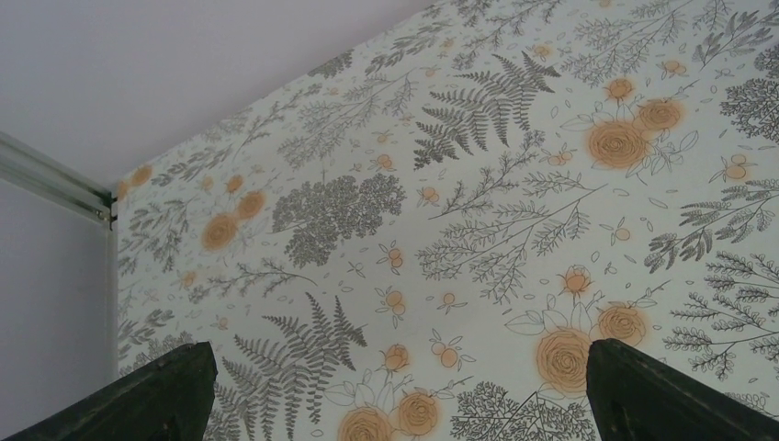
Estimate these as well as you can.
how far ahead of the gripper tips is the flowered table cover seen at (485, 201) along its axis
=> 227 mm.
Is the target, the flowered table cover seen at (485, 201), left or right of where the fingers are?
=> Right.
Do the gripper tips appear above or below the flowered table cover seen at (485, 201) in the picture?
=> Below.
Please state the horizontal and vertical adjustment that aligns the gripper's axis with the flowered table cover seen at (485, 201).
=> Right by 71 mm, down by 51 mm.
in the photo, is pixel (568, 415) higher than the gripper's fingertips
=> No.
